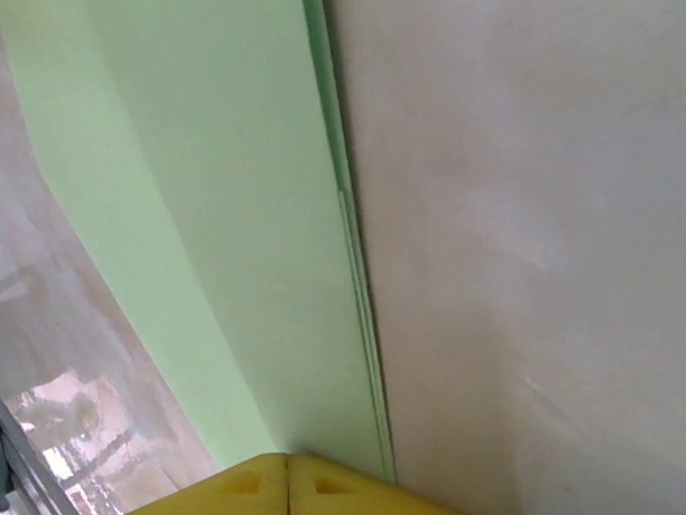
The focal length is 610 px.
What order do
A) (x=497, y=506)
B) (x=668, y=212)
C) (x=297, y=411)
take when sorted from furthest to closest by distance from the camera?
1. (x=297, y=411)
2. (x=497, y=506)
3. (x=668, y=212)

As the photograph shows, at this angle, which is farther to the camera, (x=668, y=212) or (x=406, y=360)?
(x=406, y=360)

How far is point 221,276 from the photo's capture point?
94mm

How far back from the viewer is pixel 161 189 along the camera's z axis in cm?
9.9

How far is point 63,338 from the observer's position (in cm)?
16.5

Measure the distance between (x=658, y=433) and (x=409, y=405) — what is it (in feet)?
0.09

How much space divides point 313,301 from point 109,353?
0.269 feet

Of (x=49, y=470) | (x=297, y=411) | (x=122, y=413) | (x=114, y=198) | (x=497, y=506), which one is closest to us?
(x=497, y=506)

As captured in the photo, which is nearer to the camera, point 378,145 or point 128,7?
point 378,145

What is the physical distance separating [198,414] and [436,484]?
5.8 centimetres

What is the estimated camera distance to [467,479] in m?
0.07

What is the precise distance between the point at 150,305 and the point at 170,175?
0.108ft

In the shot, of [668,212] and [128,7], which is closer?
[668,212]

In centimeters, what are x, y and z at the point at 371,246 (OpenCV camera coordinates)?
(0.3, -0.1, 6.9)

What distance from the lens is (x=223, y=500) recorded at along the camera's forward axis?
2.92 inches

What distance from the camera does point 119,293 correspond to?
0.13m

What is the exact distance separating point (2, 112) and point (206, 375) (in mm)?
90

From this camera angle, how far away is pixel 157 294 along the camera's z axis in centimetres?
11.2

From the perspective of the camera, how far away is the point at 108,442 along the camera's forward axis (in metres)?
0.17

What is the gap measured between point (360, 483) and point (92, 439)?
12.5 cm

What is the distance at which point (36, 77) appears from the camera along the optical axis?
121 mm

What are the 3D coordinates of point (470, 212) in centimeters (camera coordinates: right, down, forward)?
(1.2, -0.4, 5.8)

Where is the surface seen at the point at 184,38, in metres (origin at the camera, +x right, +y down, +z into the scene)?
(-0.021, -0.030, 0.081)
